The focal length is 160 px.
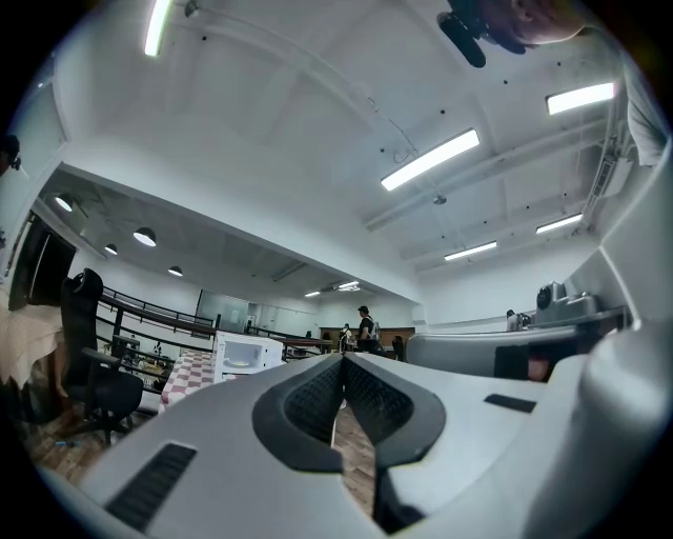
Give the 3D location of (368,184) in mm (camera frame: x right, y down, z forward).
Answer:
(552, -1647, 2705)

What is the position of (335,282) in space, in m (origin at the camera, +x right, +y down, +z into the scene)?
(-0.110, 0.363, 6.286)

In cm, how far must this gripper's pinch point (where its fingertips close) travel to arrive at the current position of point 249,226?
211.8

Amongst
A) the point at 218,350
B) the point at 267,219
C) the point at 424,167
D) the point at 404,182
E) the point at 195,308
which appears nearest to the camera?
the point at 218,350

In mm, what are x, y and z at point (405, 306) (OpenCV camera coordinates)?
(2215, 1110, 5024)

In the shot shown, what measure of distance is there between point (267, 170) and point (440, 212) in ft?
10.835

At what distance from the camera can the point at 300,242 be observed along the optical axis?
2.248 meters

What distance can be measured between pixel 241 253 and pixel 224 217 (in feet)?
12.159

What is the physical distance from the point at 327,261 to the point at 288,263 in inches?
126.69

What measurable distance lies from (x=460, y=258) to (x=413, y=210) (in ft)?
7.549

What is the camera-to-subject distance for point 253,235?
1816mm

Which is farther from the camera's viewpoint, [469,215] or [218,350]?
[469,215]

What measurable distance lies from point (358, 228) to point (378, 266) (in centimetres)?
93.1

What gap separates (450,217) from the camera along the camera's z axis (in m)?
2.904

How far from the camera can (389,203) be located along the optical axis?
304.1 centimetres

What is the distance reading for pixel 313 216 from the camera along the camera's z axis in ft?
8.392

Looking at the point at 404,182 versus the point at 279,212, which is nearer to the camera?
the point at 404,182

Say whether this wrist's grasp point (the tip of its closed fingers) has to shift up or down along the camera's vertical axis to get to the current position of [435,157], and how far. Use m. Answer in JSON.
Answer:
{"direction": "up", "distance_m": 1.291}

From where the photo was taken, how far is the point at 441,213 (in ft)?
9.402

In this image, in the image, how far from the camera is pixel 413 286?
4475 mm

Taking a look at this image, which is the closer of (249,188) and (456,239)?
(249,188)

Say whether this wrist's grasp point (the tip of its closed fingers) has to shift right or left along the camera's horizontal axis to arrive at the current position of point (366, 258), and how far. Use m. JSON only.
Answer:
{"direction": "right", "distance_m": 0.561}

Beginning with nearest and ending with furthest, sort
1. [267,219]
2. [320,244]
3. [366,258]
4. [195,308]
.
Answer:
[267,219] < [320,244] < [366,258] < [195,308]

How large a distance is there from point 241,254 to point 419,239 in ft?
17.878

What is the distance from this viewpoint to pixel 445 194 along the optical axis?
230.7cm

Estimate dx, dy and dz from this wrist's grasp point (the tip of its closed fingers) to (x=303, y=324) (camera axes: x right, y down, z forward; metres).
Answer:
(-1.384, 1.943, 5.861)

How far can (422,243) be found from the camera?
3.960 metres
